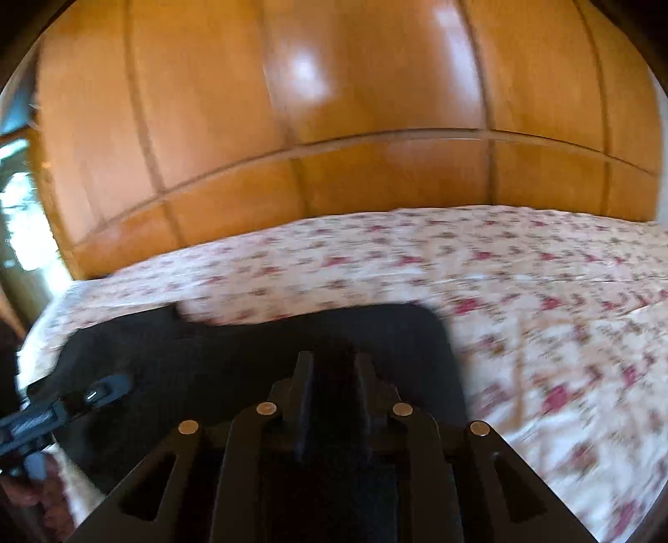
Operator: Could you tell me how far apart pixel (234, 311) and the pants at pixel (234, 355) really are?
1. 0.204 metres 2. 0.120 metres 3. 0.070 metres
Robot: 2
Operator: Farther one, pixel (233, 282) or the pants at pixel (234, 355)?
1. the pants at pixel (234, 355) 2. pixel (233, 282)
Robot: 2
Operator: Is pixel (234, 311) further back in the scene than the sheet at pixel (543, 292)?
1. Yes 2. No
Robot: 1
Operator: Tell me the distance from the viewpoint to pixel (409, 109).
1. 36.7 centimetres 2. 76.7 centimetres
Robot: 1
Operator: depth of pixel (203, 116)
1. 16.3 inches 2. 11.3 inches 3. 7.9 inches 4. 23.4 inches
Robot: 1
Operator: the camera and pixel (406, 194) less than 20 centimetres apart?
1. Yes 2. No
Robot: 2
